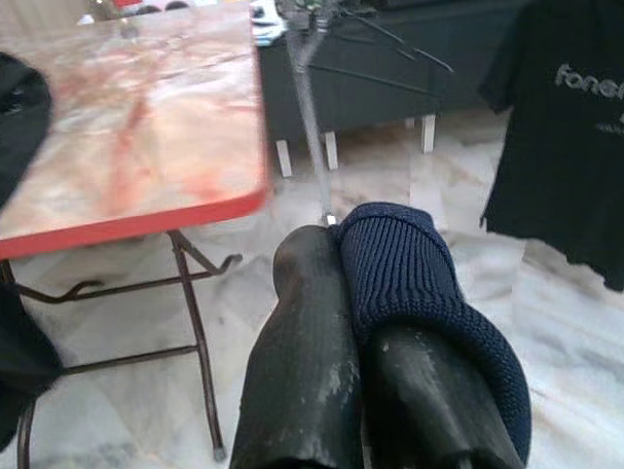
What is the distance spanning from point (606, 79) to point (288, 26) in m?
0.582

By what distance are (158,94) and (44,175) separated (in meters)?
0.153

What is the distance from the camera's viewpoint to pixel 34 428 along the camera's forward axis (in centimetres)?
97.1

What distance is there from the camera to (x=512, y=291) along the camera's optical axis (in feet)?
3.577

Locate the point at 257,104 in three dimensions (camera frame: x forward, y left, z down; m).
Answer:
(0.373, 0.050, -0.118)

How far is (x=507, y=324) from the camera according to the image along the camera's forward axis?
101.7cm

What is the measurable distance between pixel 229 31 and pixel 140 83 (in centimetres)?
21.3

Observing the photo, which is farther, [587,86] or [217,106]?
[587,86]

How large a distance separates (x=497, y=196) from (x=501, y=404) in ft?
3.628

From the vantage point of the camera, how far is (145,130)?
35.5 cm

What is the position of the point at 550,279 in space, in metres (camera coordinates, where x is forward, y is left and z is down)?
(1.100, -0.645, 0.122)

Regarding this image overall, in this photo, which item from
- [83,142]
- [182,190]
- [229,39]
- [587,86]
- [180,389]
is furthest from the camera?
[180,389]

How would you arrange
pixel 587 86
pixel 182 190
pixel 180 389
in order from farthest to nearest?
pixel 180 389
pixel 587 86
pixel 182 190

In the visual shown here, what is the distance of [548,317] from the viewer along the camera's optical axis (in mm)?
1014

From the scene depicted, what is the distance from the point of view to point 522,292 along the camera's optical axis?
1082mm

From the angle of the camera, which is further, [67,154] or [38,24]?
[38,24]

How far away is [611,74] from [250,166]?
766mm

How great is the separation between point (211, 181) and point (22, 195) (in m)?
0.140

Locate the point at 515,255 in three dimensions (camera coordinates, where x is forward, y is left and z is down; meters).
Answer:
(1.183, -0.590, 0.062)

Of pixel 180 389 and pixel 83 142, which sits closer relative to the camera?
pixel 83 142

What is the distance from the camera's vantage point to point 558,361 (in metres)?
0.926

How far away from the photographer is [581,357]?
92.4 cm

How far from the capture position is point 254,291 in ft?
3.981
